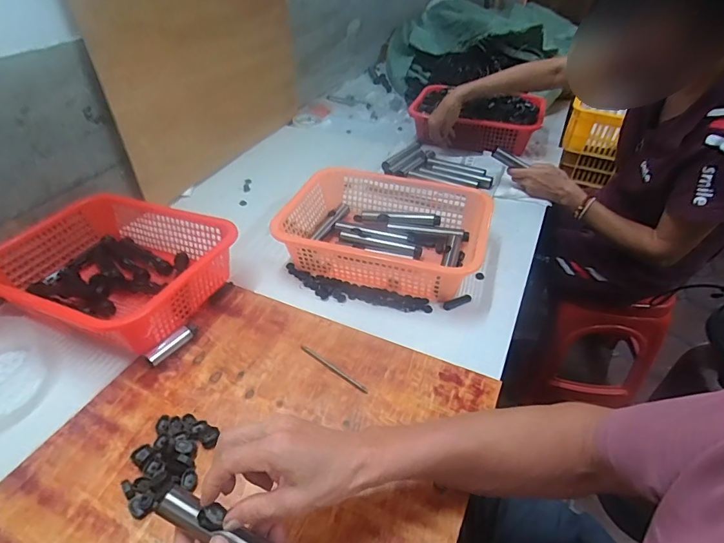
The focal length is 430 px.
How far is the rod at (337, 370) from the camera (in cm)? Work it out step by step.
Opposite edges: (301, 346), (367, 393)
Actual size ≈ 10.7 cm
Apparent size = √((367 - 301)² + (393 - 346)²) = 81 px
Depth = focal length × actual size / apparent size = 430 × 10.7 / 81 = 56.8 cm
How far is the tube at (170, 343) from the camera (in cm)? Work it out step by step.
Opposite edges: (148, 361), (194, 327)
Actual size ≈ 7.8 cm
Apparent size = √((194 - 148)² + (361 - 327)²) = 57 px
Depth = focal length × actual size / apparent size = 430 × 7.8 / 57 = 58.8 cm
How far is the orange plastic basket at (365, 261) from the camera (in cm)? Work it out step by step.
Opposite edges: (269, 223), (484, 261)
Actual size ≈ 37.9 cm
Apparent size = √((484 - 269)² + (261 - 223)²) = 218 px
Depth = focal length × actual size / apparent size = 430 × 37.9 / 218 = 74.8 cm
